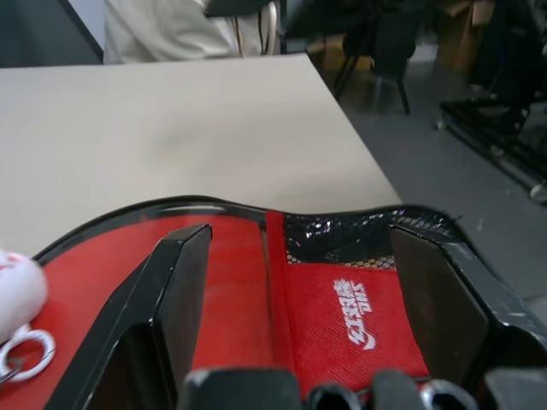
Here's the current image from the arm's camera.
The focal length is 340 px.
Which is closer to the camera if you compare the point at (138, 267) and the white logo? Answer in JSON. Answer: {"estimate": "point at (138, 267)"}
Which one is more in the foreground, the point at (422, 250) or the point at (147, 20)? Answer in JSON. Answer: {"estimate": "point at (422, 250)"}
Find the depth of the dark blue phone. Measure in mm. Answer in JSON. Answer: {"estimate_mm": null}
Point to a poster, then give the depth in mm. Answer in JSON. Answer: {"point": null, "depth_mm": null}
